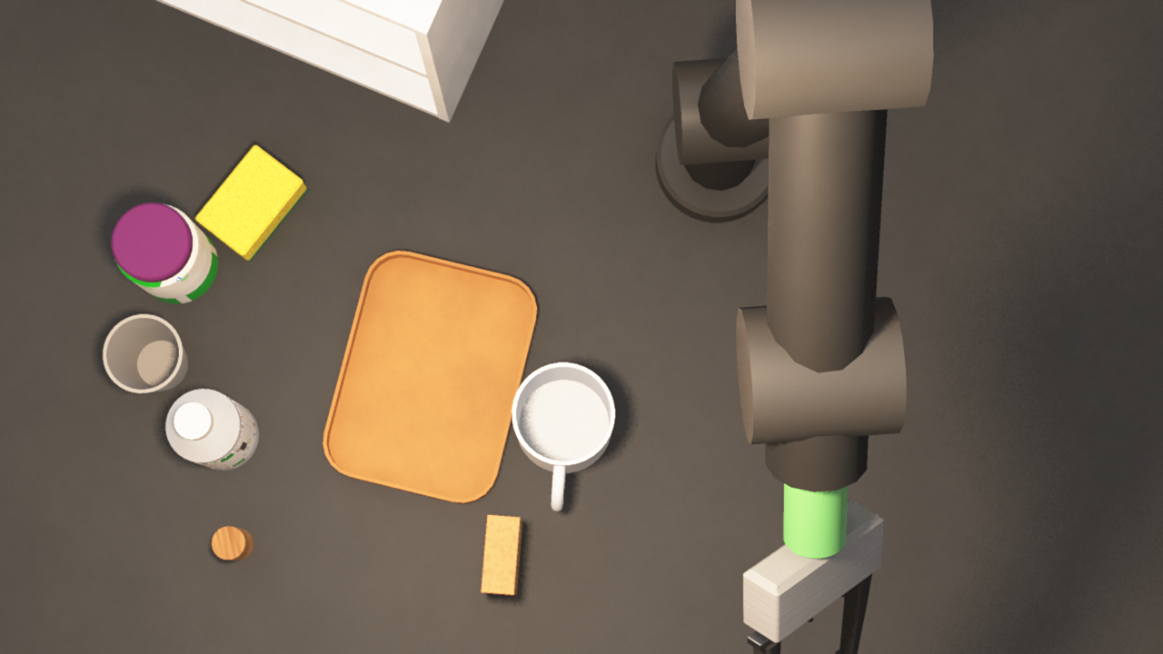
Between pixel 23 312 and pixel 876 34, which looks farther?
pixel 23 312

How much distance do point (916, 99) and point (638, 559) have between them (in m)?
0.77

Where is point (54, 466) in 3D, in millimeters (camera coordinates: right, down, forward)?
(-471, 125, 1696)

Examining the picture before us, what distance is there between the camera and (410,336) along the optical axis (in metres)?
1.71

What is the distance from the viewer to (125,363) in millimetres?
1678

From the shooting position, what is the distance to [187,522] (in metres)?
1.69

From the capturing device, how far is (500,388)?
170.5 centimetres

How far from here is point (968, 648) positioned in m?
1.68

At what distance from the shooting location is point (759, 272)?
1724 millimetres

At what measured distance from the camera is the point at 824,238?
1.06 m

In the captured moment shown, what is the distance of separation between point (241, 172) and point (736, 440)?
1.656 feet

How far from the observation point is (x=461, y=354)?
5.606 feet

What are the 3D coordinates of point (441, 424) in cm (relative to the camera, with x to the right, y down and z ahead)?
(-12.6, 8.7, 170.0)

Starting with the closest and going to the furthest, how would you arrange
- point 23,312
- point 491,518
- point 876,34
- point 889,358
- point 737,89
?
point 876,34
point 889,358
point 737,89
point 491,518
point 23,312

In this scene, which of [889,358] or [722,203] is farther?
[722,203]

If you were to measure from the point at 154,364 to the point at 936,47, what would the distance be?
2.530ft

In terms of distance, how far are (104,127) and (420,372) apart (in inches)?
14.58
